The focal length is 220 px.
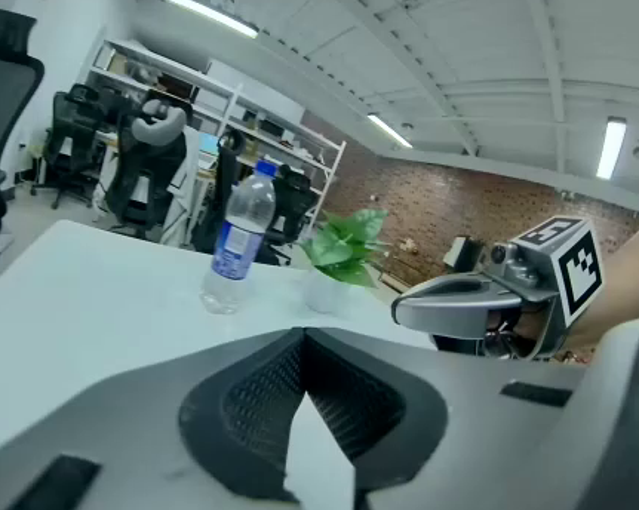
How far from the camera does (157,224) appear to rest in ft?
3.990

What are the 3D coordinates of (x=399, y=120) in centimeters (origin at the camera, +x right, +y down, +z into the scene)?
(158.5, -248.4, 366.6)

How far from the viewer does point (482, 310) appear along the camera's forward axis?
0.520 feet

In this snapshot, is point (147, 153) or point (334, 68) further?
point (334, 68)

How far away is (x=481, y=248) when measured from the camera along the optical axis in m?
2.646

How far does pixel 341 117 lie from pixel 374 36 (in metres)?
2.477

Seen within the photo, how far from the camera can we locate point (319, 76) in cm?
286.7

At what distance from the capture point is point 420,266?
3949mm

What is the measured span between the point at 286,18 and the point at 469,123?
3.156 metres

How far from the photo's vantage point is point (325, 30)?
188.5 cm

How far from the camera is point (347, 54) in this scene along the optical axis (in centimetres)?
224.5

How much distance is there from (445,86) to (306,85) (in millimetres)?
2293

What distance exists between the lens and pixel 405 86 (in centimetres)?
256.4

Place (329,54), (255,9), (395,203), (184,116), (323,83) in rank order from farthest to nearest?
(395,203) > (323,83) > (329,54) > (255,9) > (184,116)

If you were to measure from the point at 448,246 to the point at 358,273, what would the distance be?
12.825ft

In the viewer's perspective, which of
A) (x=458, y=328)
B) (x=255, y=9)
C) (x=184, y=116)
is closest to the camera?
(x=458, y=328)

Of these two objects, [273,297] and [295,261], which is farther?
[295,261]

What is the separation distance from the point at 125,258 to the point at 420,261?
4248 mm

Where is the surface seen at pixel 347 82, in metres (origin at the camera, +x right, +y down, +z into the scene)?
(0.527, -2.793, 2.981)

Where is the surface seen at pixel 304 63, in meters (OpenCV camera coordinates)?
(-0.170, -2.921, 2.642)

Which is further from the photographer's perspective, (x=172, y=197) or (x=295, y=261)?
(x=295, y=261)

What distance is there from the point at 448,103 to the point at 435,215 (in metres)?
2.018

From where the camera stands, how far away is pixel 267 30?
2083 mm
